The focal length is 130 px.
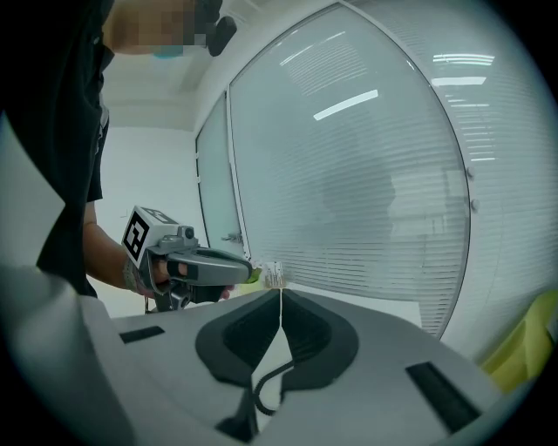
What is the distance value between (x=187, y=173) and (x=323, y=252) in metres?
1.73

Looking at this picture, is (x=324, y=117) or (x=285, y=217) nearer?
(x=324, y=117)

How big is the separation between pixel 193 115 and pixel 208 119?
2.342 ft

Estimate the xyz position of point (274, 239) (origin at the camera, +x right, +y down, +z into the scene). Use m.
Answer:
(-0.031, 0.102, 0.727)

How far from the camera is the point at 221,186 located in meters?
1.03

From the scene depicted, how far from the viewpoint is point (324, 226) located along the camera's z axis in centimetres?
52.4

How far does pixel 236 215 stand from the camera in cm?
90.9

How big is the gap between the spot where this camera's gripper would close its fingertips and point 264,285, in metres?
0.60

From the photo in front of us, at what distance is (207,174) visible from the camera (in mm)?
1216

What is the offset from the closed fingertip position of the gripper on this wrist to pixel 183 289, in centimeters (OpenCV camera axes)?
(-13.3, 4.6, 4.8)

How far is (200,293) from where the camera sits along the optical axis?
0.536 ft

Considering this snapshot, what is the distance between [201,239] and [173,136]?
4.599 ft

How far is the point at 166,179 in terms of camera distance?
1207 mm

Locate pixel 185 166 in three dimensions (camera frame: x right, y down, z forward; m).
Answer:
(-1.171, -0.680, 1.359)

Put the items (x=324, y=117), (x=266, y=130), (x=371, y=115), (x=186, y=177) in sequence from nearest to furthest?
(x=371, y=115)
(x=324, y=117)
(x=266, y=130)
(x=186, y=177)

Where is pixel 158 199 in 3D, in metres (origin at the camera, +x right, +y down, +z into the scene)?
(-1.349, -0.242, 1.146)

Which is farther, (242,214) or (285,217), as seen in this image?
(242,214)

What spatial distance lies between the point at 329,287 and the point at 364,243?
262 mm

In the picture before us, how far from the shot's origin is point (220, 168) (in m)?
1.00

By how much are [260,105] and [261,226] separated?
737 millimetres

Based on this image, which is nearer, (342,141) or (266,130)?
(342,141)

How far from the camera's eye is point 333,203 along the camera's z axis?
0.48 meters

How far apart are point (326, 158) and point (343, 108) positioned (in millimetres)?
211

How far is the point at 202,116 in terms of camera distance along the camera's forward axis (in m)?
1.17

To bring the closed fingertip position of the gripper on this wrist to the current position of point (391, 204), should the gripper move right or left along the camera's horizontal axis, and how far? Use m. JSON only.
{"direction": "right", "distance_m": 0.369}

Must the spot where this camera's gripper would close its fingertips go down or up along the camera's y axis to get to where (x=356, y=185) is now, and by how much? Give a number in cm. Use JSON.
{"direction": "up", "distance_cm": 17.9}

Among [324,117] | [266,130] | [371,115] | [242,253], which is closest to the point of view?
[371,115]
